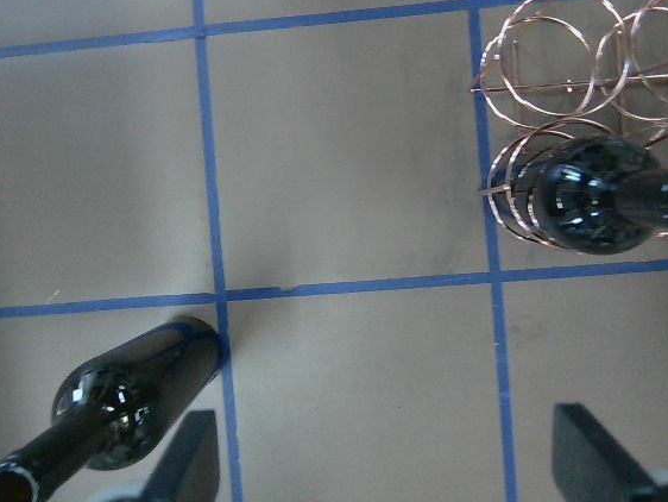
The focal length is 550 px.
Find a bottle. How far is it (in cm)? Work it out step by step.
Position in the image: (119, 401)
Endpoints: (63, 383), (147, 453)
Size in the image = sqrt((147 - 63)**2 + (453 - 383)**2) = 109 px
Real size ~ 6.9 cm
Distance = focal length * real size / size in the image = 550 * 6.9 / 109 = 34.8 cm
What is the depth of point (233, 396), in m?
0.498
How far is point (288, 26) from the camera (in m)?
0.487
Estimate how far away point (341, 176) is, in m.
0.487
